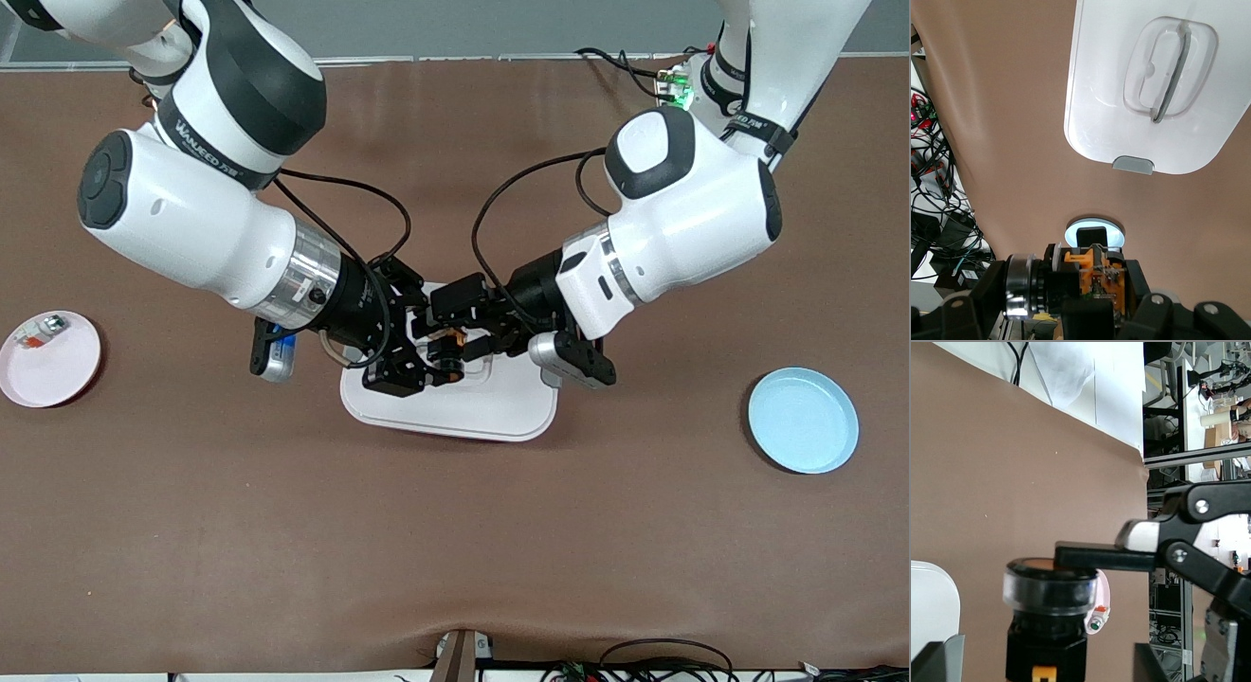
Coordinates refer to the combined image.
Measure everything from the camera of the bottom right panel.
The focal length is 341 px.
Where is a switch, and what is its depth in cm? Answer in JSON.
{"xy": [1045, 646], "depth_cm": 11.9}
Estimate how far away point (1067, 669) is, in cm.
12.0
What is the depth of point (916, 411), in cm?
53.9
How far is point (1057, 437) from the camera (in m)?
0.852
